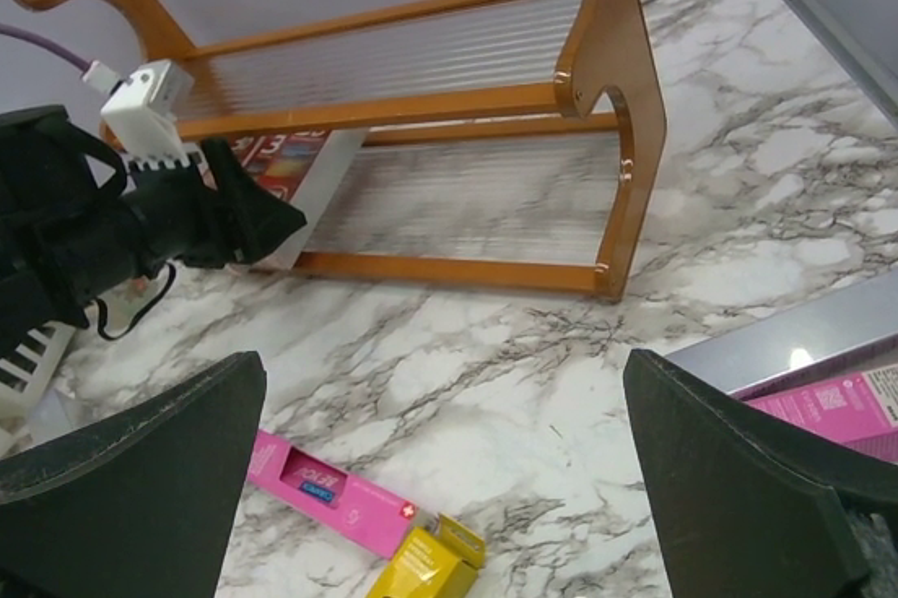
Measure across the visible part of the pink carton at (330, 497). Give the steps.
Real size ≈ 3.9 cm
Edge pixels: (319, 521), (344, 471)
Apparent size = √((344 − 319)² + (521 − 471)²) = 56 px
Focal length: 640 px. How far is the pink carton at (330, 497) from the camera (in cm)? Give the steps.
Distance from the camera = focal length × real size / apparent size = 640 × 3.9 / 56 = 44.6 cm
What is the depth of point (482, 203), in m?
0.588
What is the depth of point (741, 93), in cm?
54.2
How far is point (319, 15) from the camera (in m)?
0.694
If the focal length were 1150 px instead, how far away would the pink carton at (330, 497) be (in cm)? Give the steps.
Distance from the camera = focal length × real size / apparent size = 1150 × 3.9 / 56 = 80.1 cm
